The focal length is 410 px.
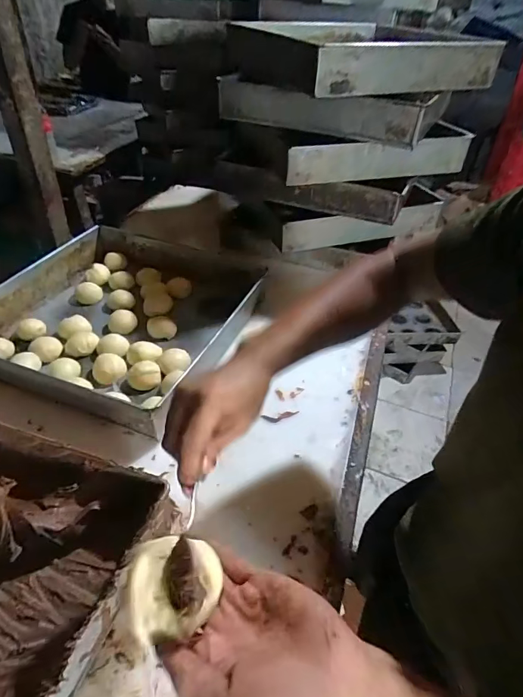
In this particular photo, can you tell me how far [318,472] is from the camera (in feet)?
1.771

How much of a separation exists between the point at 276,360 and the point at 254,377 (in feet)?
0.123

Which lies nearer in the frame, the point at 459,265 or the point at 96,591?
the point at 459,265

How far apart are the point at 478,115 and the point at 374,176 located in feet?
1.245

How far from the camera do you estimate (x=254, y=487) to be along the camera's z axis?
20.30 inches

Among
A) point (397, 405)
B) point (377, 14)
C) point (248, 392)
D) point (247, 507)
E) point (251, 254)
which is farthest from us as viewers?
point (397, 405)

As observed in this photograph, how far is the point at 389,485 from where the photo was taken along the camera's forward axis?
1546 millimetres

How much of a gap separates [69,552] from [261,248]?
698 millimetres

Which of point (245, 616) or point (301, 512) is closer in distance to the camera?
point (245, 616)

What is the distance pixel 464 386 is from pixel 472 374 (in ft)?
0.236

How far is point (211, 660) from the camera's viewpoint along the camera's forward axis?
23.8 cm

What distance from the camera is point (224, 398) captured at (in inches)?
12.83

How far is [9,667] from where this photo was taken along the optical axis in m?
0.369

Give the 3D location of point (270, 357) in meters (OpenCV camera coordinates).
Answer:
(0.008, 0.008, 0.371)

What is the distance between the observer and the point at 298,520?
48.9cm

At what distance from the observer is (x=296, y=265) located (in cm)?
93.0

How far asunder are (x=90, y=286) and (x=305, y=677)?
30.06 inches

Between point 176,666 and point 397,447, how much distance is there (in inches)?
61.60

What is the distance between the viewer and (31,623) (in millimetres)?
397

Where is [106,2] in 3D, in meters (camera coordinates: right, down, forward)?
(-0.785, -1.759, 2.073)

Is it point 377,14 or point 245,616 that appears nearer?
point 245,616

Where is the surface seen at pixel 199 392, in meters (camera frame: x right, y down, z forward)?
(-0.049, 0.035, 0.323)

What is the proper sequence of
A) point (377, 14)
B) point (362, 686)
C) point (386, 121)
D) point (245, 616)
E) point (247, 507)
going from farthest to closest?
1. point (377, 14)
2. point (386, 121)
3. point (247, 507)
4. point (245, 616)
5. point (362, 686)
